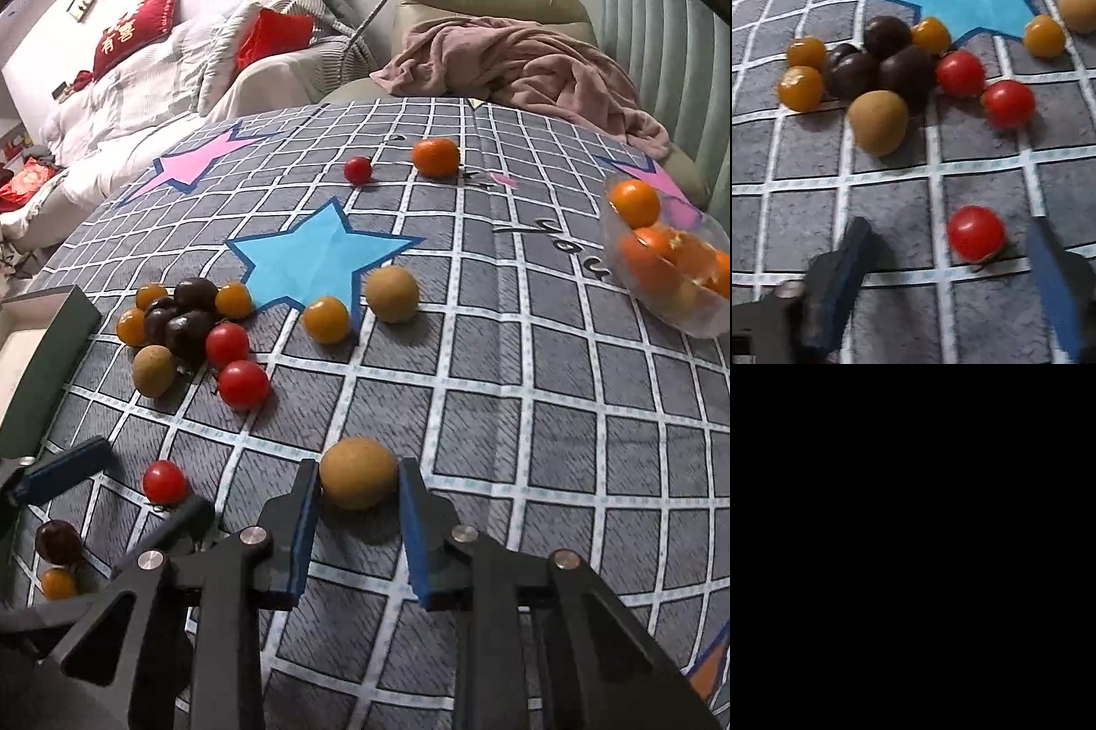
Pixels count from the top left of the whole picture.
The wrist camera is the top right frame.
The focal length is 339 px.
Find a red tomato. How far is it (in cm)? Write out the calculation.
Location: (976, 234)
Edge pixels: (959, 209), (991, 258)
Size in the image = sqrt((991 - 959)**2 + (258 - 209)**2) = 59 px
True size ~ 2.0 cm
Depth = focal length * true size / size in the image = 339 * 2.0 / 59 = 11.5 cm
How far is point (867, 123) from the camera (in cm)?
13.1
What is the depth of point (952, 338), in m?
0.10
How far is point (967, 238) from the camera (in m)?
0.11
